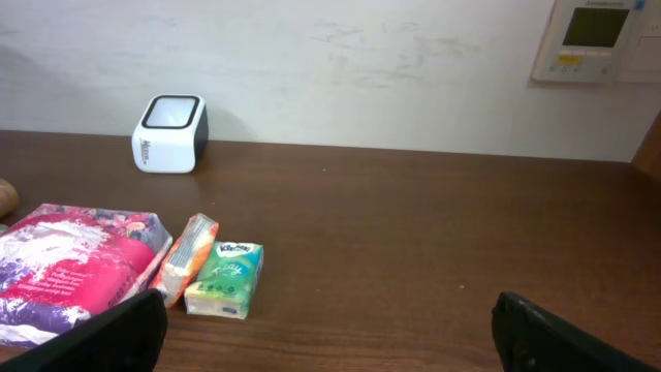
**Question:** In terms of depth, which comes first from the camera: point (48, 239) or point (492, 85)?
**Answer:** point (48, 239)

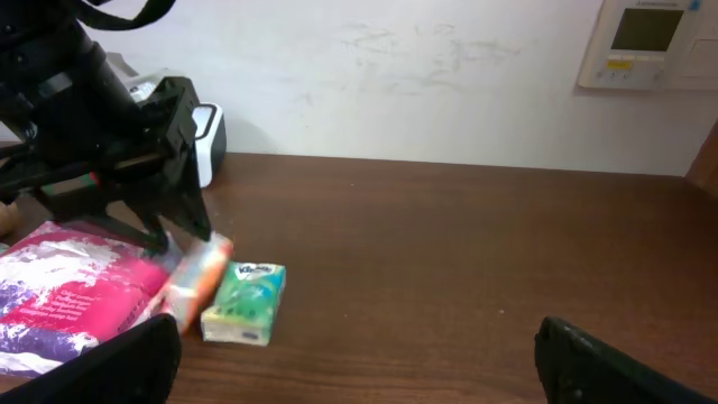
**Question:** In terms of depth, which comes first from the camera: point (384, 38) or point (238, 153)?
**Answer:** point (384, 38)

